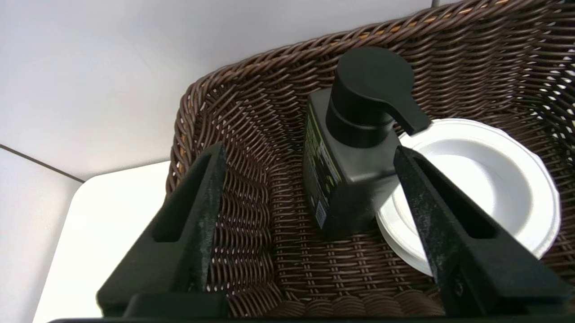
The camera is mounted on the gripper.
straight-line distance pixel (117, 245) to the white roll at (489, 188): 34 centimetres
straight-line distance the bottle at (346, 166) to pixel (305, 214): 12 centimetres
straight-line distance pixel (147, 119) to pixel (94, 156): 10 centimetres
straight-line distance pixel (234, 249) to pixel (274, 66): 13 centimetres
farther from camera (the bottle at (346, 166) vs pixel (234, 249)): pixel (234, 249)
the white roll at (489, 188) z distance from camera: 19 centimetres
